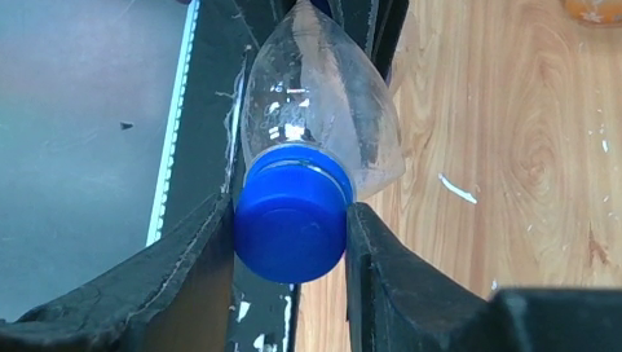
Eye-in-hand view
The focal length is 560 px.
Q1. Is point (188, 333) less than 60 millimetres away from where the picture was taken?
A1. no

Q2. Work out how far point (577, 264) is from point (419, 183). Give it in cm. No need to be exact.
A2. Around 12 centimetres, point to point.

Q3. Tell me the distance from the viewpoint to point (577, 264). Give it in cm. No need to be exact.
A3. It's 37 centimetres away.

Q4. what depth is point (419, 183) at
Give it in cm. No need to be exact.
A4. 41 centimetres, roughly.

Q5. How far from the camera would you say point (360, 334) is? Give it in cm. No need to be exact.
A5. About 11 centimetres.

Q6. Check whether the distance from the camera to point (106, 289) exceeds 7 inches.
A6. no

